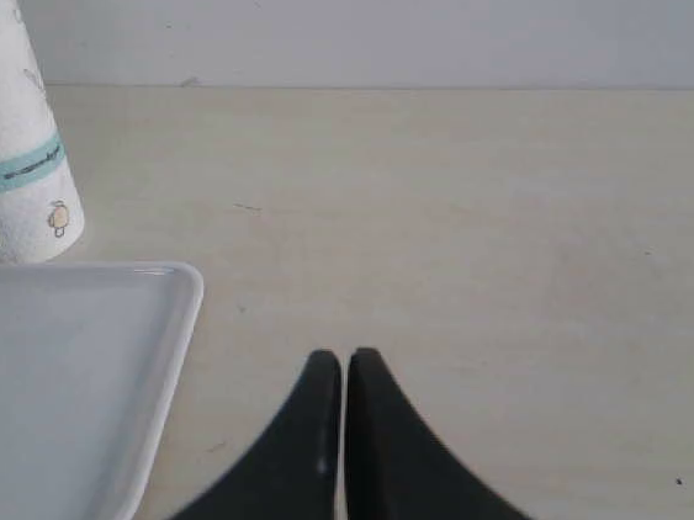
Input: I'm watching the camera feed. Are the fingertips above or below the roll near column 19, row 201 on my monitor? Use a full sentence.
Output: The fingertips appear below the roll near column 19, row 201 in the photo.
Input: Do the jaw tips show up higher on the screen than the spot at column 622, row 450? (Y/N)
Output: Y.
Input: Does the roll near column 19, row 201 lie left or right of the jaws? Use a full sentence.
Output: Relative to my fingers, the roll near column 19, row 201 is on my left.
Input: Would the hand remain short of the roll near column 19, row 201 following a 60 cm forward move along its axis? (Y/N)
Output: N
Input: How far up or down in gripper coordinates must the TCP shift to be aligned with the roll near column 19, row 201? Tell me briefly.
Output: Move 4.8 cm down.
